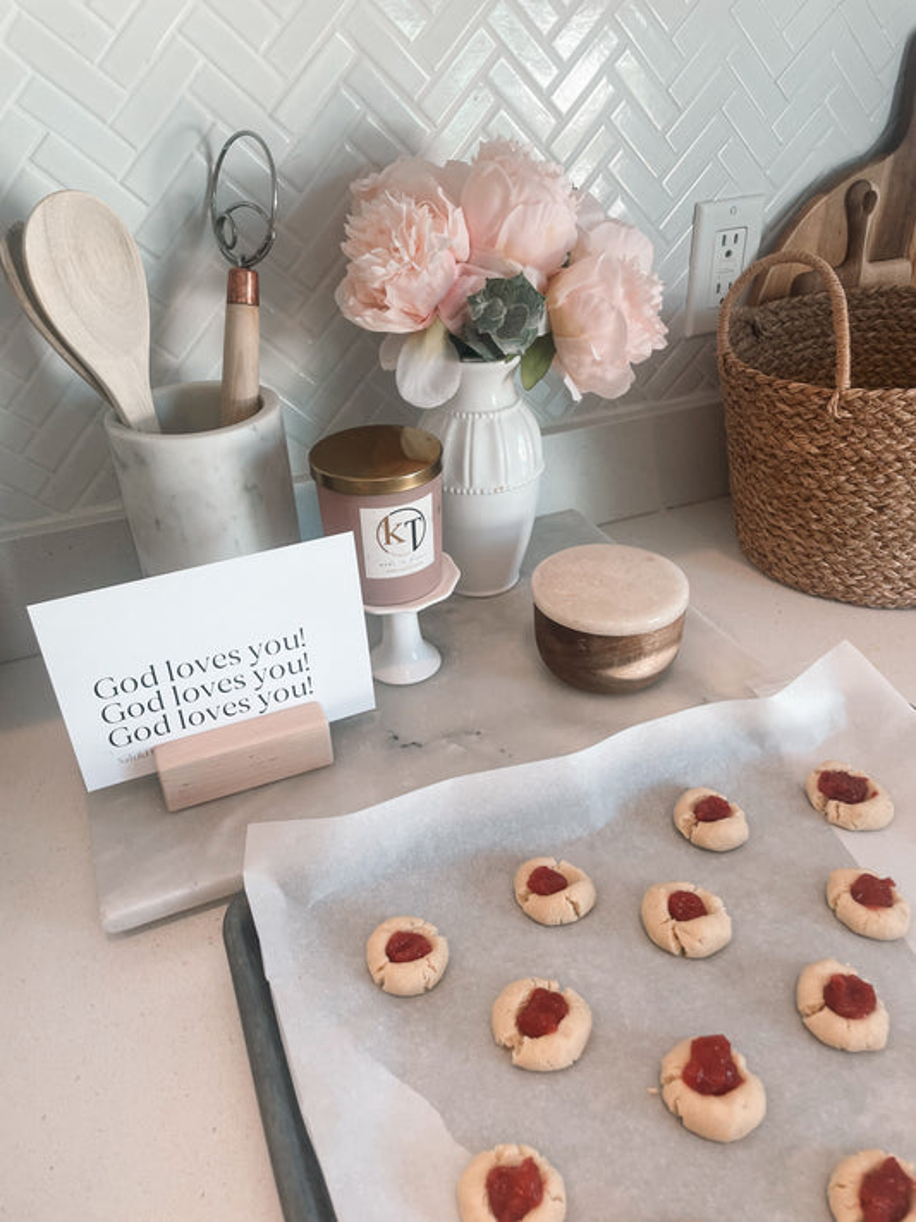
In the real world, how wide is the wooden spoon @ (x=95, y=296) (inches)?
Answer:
2.5 inches
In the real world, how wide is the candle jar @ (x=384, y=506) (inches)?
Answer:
3.1 inches
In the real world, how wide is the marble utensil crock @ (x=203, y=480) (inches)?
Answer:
4.7 inches
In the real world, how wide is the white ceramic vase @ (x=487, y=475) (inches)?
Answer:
2.7 inches
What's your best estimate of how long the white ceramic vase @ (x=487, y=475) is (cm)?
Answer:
16.1 centimeters
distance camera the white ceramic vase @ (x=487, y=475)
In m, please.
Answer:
0.858 meters
